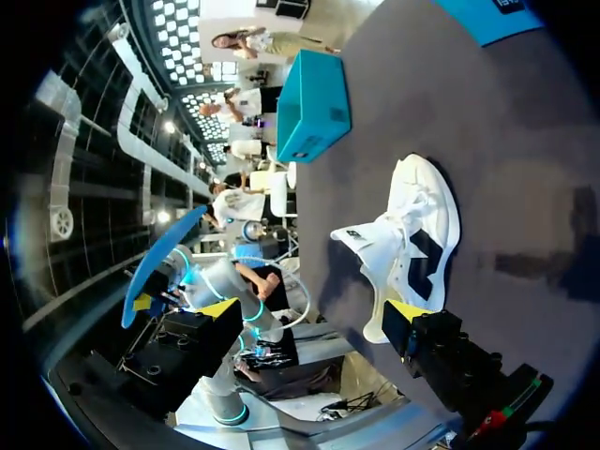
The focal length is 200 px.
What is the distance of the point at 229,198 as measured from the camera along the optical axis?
7.993 ft

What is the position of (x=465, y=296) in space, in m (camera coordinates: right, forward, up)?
(0.223, 0.213, -0.097)

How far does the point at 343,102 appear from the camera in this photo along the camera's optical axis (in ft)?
1.529

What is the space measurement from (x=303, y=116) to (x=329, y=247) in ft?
1.414

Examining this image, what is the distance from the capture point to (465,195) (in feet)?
0.698

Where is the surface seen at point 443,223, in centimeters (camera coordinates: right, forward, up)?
(17.3, 22.0, 0.9)

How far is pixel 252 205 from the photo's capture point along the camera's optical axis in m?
2.548

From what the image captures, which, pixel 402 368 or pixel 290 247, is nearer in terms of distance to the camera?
pixel 402 368

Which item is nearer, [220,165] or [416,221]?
[416,221]

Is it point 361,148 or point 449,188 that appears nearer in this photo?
point 449,188

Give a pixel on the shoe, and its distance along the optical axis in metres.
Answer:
(412, 244), 0.233 metres

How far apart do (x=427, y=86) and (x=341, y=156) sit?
1.110 ft

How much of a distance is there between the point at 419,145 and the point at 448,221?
0.483ft

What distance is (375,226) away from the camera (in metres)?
0.237

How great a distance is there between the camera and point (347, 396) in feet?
6.954

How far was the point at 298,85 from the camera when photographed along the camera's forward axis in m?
0.623

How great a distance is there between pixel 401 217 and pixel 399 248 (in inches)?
1.56

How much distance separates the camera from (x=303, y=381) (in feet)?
7.577
